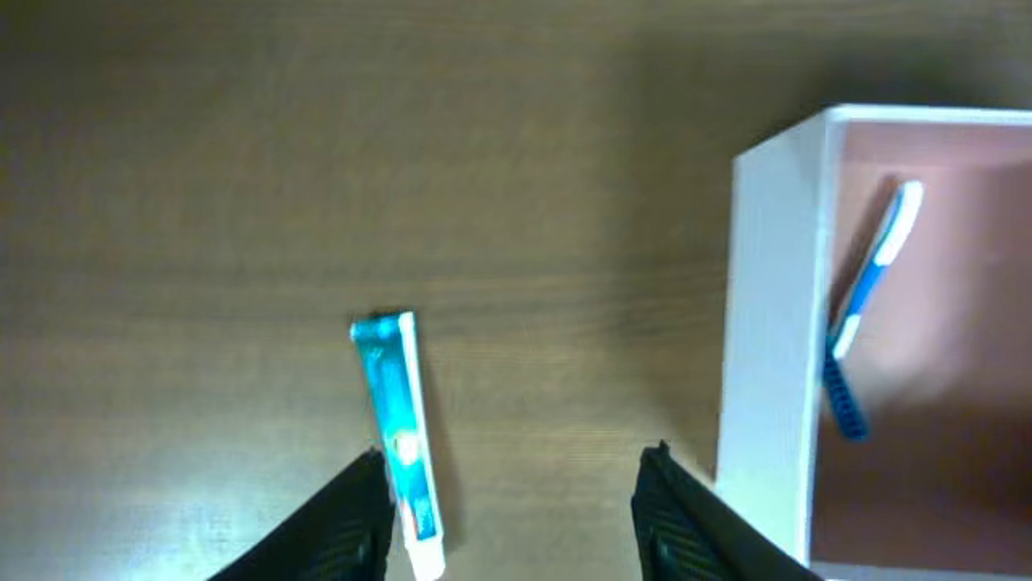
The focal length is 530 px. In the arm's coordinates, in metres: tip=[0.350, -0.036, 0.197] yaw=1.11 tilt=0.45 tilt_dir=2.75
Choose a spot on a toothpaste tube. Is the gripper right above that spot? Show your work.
Toothpaste tube: at (381, 333)
Going straight down, the gripper lands at: (527, 349)
Error right in the image ≈ -0.081 m
Error up in the image ≈ 0.009 m
Image right, in the arm's axes = (cos(yaw), sin(yaw)) = (cos(1.11), sin(1.11)) = (0.445, 0.896)
Image up, in the arm's axes = (-sin(yaw), cos(yaw)) = (-0.896, 0.445)
Move = error right × image right + error up × image up = -0.081 × (0.445, 0.896) + 0.009 × (-0.896, 0.445) = (-0.044, -0.069) m
Goal = tip + move = (0.350, -0.036) + (-0.044, -0.069) = (0.306, -0.105) m
Distance to move = √((-0.044)² + (-0.069)²) = 0.082 m
Lined up (within 0.02 m)? 0.082 ≥ 0.02, so no
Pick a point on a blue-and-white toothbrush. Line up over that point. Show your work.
Blue-and-white toothbrush: at (900, 215)
Going straight down, the gripper lands at: (527, 349)
Error right in the image ≈ 0.205 m
Error up in the image ≈ 0.077 m
Image right, in the arm's axes = (cos(yaw), sin(yaw)) = (cos(1.11), sin(1.11)) = (0.445, 0.896)
Image up, in the arm's axes = (-sin(yaw), cos(yaw)) = (-0.896, 0.445)
Move = error right × image right + error up × image up = 0.205 × (0.445, 0.896) + 0.077 × (-0.896, 0.445) = (0.022, 0.218) m
Goal = tip + move = (0.350, -0.036) + (0.022, 0.218) = (0.372, 0.182) m
Distance to move = √(0.022² + 0.218²) = 0.219 m
Lined up already (within 0.02 m)? 0.219 ≥ 0.02, so no
